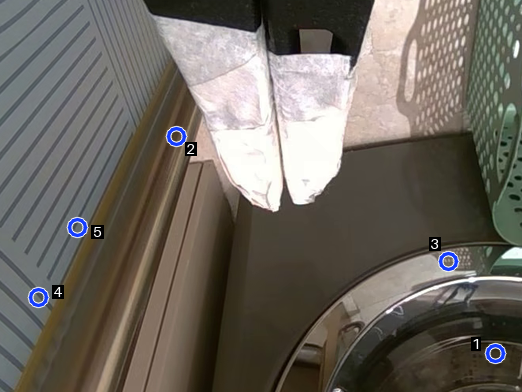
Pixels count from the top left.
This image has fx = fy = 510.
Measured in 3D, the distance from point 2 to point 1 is 43.4 centimetres.
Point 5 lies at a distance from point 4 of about 5.4 centimetres.
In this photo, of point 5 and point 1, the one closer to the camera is point 5.
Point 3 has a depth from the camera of 65.4 centimetres.
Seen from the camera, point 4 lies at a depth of 28.1 centimetres.
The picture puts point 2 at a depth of 43.1 centimetres.
